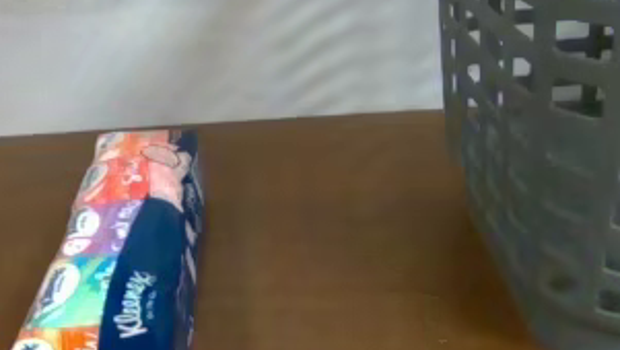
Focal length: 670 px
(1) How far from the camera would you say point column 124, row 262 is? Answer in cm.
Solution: Looks like 32.4 centimetres.
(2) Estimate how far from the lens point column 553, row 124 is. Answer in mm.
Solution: Estimated at 301 millimetres.
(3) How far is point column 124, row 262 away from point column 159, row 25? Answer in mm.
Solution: roughly 313 millimetres
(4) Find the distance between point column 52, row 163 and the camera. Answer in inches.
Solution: That's 22.0 inches.
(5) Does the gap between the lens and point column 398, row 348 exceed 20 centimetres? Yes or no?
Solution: yes
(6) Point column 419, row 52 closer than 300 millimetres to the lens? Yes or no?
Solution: no
